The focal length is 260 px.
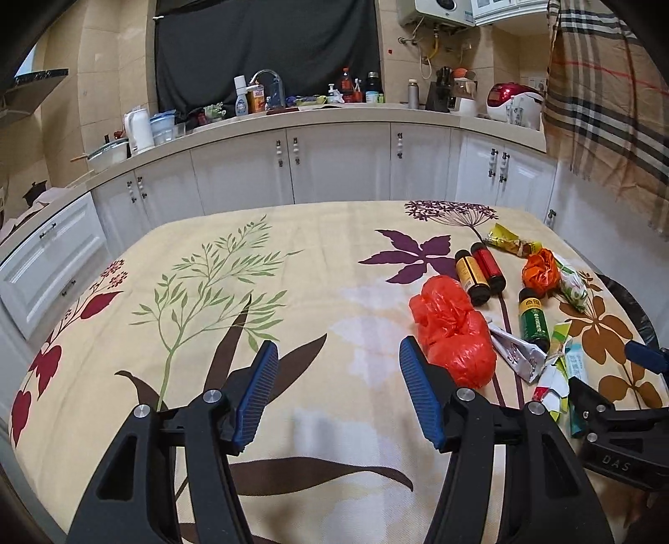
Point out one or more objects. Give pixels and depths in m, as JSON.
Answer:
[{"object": "red plastic bag", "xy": [451, 330], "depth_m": 0.147}]

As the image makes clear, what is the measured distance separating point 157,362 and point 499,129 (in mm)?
1073

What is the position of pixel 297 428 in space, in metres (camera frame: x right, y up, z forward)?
(-0.024, -0.087, 0.133)

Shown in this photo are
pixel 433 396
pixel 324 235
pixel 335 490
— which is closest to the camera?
pixel 433 396

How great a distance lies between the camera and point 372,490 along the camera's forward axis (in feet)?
0.33

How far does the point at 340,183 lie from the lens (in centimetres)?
105.8

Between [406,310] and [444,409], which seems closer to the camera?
[444,409]

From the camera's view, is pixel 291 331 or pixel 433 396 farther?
pixel 291 331

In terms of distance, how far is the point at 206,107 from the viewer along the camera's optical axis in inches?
45.55

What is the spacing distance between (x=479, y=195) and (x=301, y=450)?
111.6 cm

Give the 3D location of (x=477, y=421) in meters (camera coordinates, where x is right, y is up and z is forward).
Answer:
(0.042, -0.043, 0.061)

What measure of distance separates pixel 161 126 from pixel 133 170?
40.5 cm

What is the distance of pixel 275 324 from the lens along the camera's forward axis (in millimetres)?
204

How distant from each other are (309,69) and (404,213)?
1.45 m

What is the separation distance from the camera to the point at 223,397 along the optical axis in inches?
2.86

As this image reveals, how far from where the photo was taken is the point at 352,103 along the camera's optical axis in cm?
129.1

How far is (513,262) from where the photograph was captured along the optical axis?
256 mm

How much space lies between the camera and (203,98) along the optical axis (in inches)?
44.78
